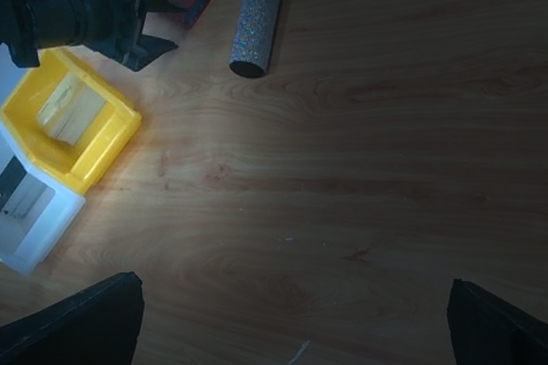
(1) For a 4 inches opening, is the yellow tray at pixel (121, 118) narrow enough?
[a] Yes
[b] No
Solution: [b]
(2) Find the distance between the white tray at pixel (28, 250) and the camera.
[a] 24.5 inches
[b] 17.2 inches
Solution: [a]
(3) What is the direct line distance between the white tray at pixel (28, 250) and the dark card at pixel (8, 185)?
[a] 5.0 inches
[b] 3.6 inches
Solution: [a]
